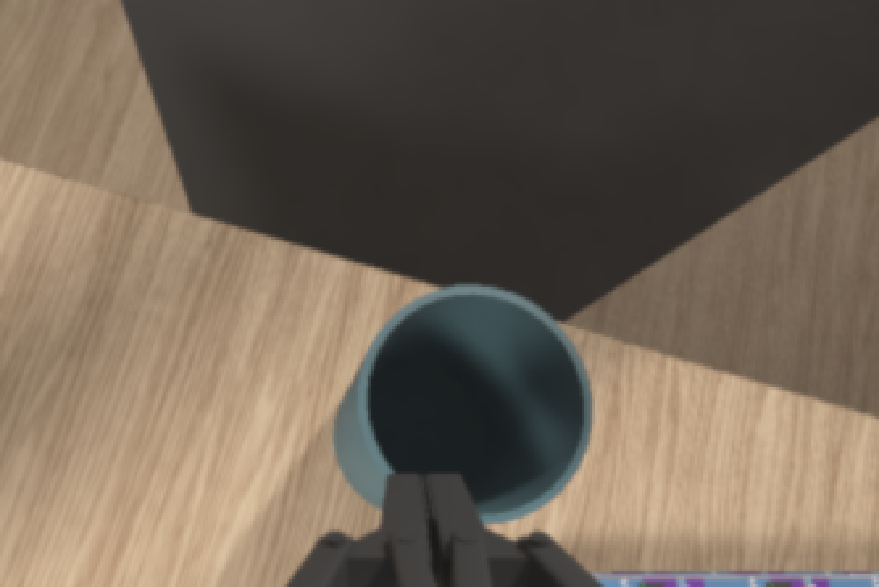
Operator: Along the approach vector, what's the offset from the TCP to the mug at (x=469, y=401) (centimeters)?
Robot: 13.9 centimeters
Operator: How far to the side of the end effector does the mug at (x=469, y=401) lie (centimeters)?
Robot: Right: 3.2 centimeters
